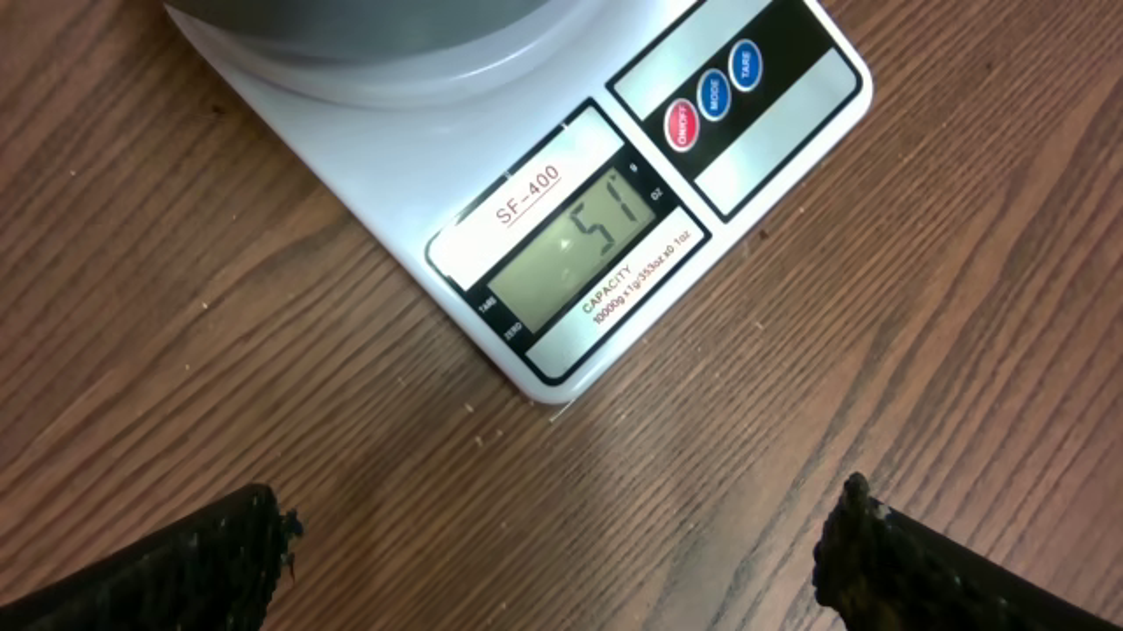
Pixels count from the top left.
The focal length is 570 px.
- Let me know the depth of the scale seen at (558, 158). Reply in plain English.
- Measured from the camera, the scale seen at (558, 158) is 16.5 centimetres away.
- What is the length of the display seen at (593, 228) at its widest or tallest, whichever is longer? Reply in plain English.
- The overall length of the display seen at (593, 228) works out to 5.0 centimetres.
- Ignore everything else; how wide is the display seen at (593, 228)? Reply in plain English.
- The breadth of the display seen at (593, 228) is about 2.0 centimetres.
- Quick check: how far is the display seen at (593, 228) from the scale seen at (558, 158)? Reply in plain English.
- The actual distance between the display seen at (593, 228) and the scale seen at (558, 158) is close to 2.3 centimetres.
